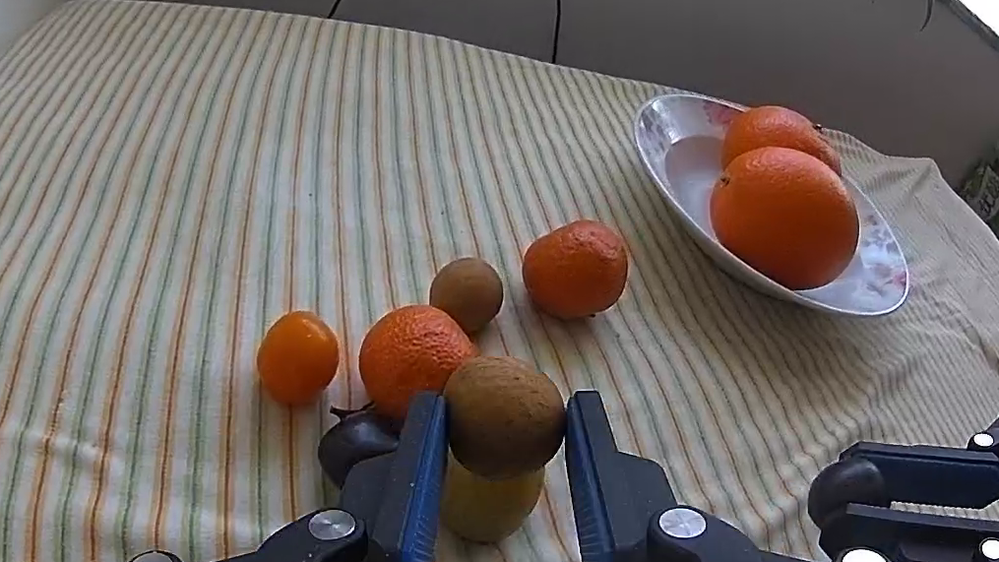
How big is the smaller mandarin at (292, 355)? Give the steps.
Real size ≈ 2.3 cm
Edges: (267, 330), (325, 388)
Size in pixels = sqrt((325 - 267)^2 + (388 - 330)^2) = 82 px
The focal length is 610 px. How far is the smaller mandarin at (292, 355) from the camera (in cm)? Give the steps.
Depth = focal length * real size / size in pixels = 610 * 2.3 / 82 = 17.1 cm
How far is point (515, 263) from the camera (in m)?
0.243
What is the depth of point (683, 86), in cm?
60.5
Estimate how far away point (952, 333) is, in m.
0.314
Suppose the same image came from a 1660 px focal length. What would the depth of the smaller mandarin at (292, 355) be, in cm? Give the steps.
Depth = focal length * real size / size in pixels = 1660 * 2.3 / 82 = 46.6 cm
